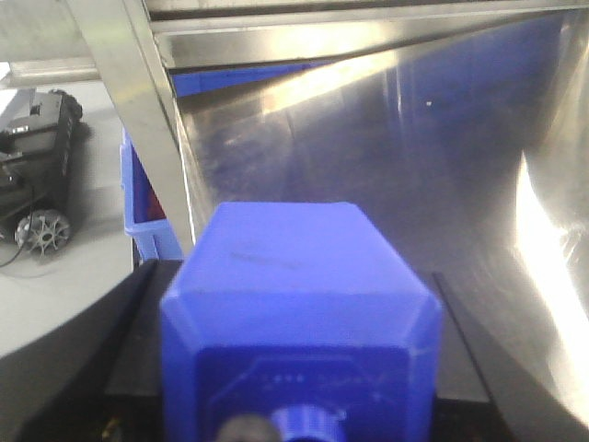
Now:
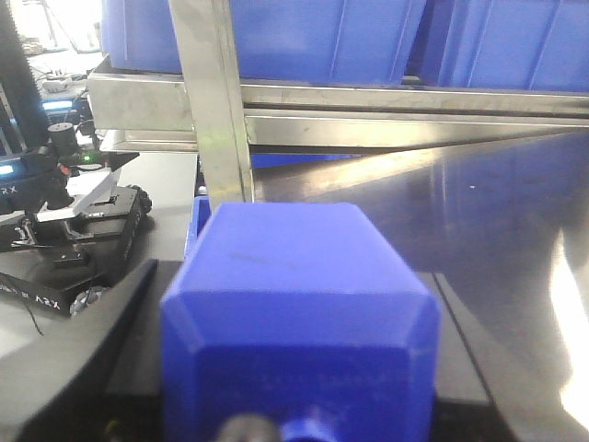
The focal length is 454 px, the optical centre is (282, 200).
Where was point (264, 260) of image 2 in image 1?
moved
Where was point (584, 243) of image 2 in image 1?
[549, 168]
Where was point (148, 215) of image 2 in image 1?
[81, 121]
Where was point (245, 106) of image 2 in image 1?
[152, 18]
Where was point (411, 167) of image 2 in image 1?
[361, 81]
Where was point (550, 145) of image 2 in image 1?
[513, 38]
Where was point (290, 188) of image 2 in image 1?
[225, 120]
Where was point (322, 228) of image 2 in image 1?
moved
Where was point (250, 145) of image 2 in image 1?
[167, 69]
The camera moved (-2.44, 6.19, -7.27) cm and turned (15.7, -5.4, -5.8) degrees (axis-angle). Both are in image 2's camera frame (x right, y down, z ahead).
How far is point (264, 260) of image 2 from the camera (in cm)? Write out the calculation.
In image 1: it moved, so can't triangulate
Depth by eye ≈ 7.8 cm
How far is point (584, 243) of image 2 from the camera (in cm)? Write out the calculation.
In image 1: (549, 168)
Lens distortion: small
Corrected for the turn = (549, 168) rotated by (-15.7, 5.4, 5.8) degrees = (614, 328)
Parallax in y = 328 − 243 = 85 px
Pixels from centre = 328 − 200 = 128 px
Depth = (focal length × move down − pixels from centre × move ahead) ÷ parallax = (454 × 6.19 − 128 × (-7.27)) ÷ 85 = (2810.26 − (-930.56)) ÷ 85 = 3740.82 ÷ 85 = 44.0 cm
